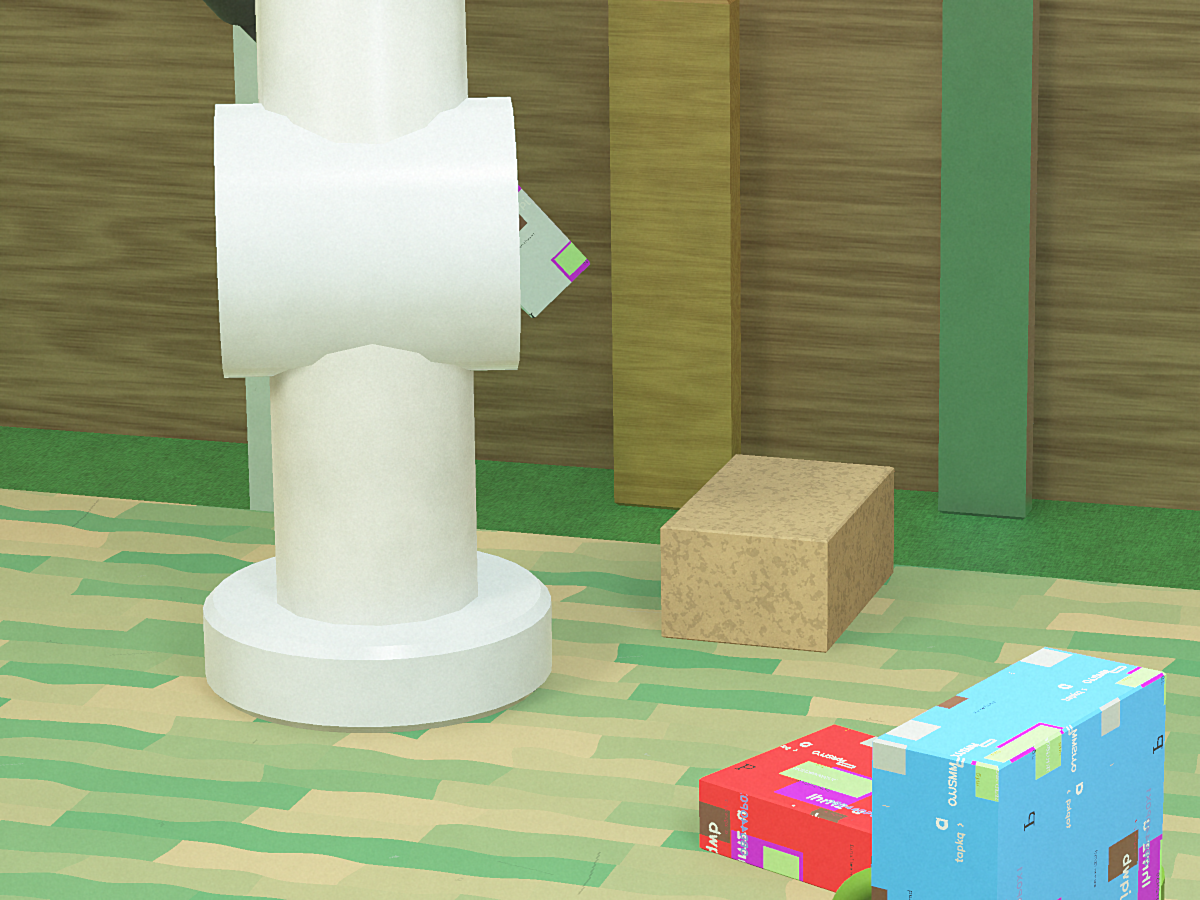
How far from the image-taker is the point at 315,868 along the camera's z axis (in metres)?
1.63

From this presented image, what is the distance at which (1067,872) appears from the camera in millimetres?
1249

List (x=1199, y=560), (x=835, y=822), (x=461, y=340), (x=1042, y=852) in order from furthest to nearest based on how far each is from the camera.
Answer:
1. (x=1199, y=560)
2. (x=461, y=340)
3. (x=835, y=822)
4. (x=1042, y=852)

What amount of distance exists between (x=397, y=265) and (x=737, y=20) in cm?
294.4

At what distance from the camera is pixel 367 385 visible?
5.720 ft

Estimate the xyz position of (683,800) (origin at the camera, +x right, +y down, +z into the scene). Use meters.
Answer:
(0.031, 0.129, 1.685)

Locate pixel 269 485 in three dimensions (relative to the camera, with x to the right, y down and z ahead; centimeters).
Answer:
(-30.7, 3.3, 426.3)

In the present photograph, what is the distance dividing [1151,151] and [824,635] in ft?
9.46

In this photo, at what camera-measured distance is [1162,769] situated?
1.29 m

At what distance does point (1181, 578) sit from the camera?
453.8 cm

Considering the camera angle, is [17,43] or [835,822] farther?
[17,43]

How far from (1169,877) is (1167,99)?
3.09 metres

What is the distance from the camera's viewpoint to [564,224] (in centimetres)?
485.3

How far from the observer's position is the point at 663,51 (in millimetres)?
4634

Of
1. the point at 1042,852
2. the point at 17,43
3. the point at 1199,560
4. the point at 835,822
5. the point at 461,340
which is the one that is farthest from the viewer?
the point at 17,43

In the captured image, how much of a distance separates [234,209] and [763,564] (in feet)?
0.89

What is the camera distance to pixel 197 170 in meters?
4.95

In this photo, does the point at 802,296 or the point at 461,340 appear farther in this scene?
the point at 802,296

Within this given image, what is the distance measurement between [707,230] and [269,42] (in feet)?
9.63

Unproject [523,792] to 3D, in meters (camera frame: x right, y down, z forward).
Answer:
(-0.028, 0.126, 1.695)

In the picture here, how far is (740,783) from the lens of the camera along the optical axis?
1625mm

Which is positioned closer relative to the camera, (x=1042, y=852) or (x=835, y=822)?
(x=1042, y=852)

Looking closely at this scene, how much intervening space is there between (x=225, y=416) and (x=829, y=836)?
11.385 feet
